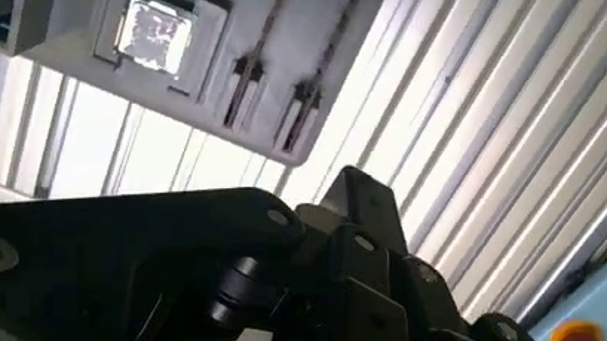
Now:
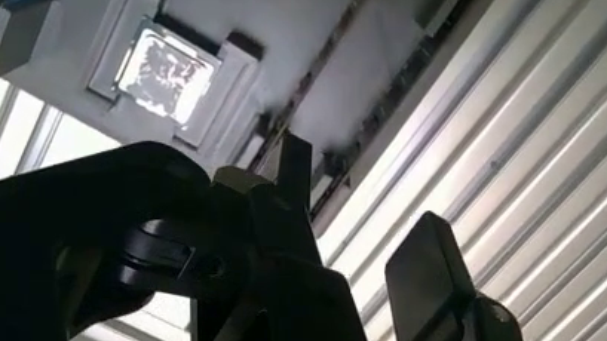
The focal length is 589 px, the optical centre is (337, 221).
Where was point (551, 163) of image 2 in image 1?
[495, 69]
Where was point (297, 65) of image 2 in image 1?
[261, 12]
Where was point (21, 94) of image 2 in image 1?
[44, 69]
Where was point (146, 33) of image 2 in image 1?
[133, 1]
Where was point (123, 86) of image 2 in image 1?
[122, 49]
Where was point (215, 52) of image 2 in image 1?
[191, 9]
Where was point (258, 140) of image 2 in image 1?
[236, 77]
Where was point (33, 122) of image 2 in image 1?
[56, 92]
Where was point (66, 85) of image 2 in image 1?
[77, 55]
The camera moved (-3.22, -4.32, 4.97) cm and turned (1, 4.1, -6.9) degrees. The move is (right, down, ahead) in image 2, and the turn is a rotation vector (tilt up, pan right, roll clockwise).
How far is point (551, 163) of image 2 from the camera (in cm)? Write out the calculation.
In image 1: (495, 69)
Lens distortion: small
Without the rotation = (495, 69) rotated by (-1, -4.1, 6.9) degrees = (466, 100)
Parallax in x = 466 - 551 = -85 px
Pixels from centre = 466 - 337 = 129 px
Depth = (focal length * move right - pixels from centre * move ahead) / parallax = (589 * (-3.22) - 129 * 4.97) / (-85) = (-1896.58 - 641.13) / (-85) = -2537.71 / (-85) = 29.9 cm
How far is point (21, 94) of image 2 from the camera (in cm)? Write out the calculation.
In image 1: (44, 69)
Lens distortion: small
Without the rotation = (44, 69) rotated by (-1, -4.1, 6.9) degrees = (12, 37)
Parallax in y = 37 - 94 = -57 px
Pixels from centre = 37 - 221 = -184 px
Depth = (focal length * move down - pixels from centre * move ahead) / parallax = (589 * (-4.32) - (-184) * 4.97) / (-57) = (-2544.48 - (-914.48)) / (-57) = -1630 / (-57) = 28.6 cm
